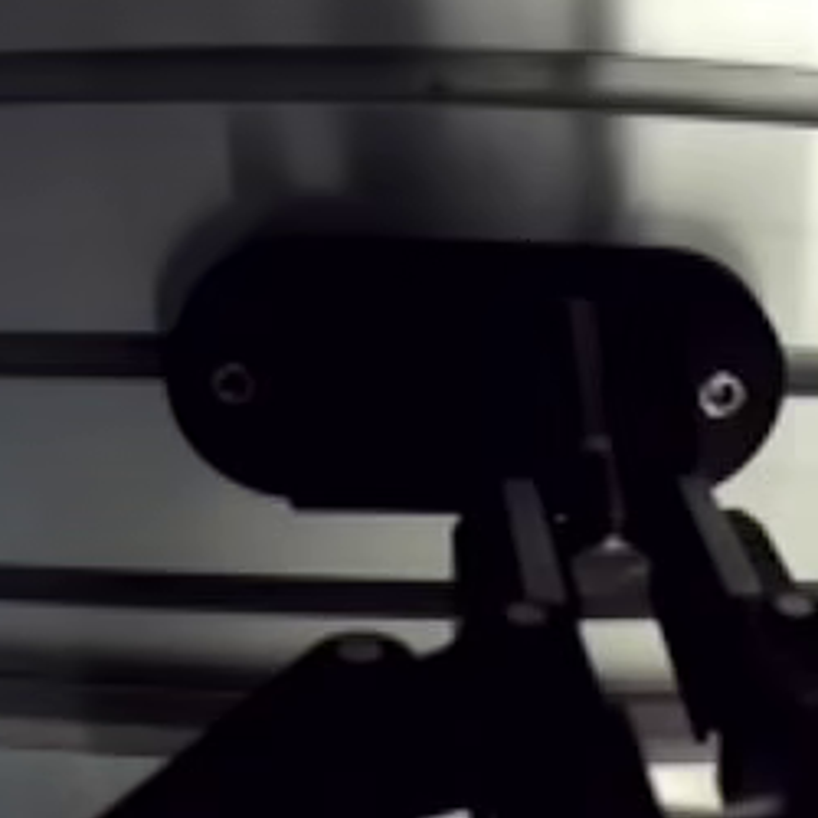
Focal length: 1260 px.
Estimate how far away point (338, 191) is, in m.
0.20
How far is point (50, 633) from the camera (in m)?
0.25
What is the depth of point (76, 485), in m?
0.23
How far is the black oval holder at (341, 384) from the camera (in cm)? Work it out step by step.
Actual size: about 10.4 cm
Edges: (164, 369), (782, 384)
Size in the image = sqrt((782 - 164)^2 + (384 - 369)^2) = 618 px
Depth = focal length * actual size / size in the image = 1260 * 10.4 / 618 = 21.2 cm
